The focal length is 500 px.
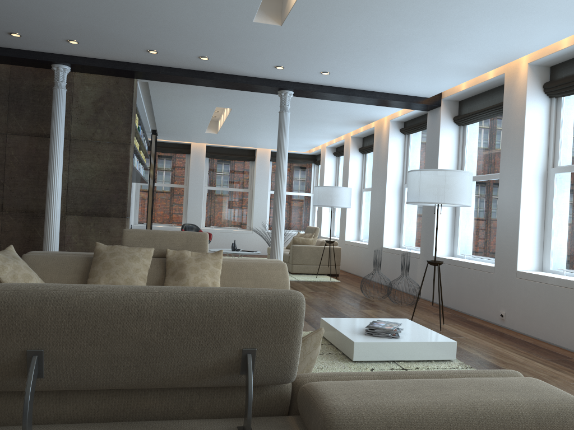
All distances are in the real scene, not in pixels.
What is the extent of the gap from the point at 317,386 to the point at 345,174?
10181mm

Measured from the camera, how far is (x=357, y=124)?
31.6ft

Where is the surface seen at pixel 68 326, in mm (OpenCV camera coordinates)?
(-506, 258, 1153)

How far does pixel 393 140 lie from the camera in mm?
9109

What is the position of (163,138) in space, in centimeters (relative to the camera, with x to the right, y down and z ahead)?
(-321, -200, 1298)

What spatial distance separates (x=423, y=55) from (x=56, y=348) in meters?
5.22

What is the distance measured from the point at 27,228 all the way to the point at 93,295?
608cm

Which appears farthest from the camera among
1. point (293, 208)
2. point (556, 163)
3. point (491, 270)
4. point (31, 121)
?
point (293, 208)

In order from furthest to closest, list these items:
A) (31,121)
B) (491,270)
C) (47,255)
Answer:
(31,121)
(491,270)
(47,255)

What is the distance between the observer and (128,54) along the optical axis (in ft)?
19.8

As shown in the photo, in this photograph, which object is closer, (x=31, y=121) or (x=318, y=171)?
(x=31, y=121)

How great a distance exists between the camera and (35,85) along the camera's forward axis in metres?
6.50

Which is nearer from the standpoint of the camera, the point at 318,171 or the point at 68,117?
the point at 68,117

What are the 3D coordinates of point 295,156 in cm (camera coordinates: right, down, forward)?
(25, -171, 1455)

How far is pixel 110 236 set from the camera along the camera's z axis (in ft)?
22.1

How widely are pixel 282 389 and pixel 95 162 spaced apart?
236 inches

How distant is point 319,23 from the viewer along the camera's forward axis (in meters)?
4.74

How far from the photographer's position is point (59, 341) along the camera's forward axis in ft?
3.80

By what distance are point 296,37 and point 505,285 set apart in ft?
11.9

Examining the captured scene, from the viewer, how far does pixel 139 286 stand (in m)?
1.23

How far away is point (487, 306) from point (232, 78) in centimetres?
437

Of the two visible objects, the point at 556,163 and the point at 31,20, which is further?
the point at 556,163

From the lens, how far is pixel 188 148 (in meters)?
13.8
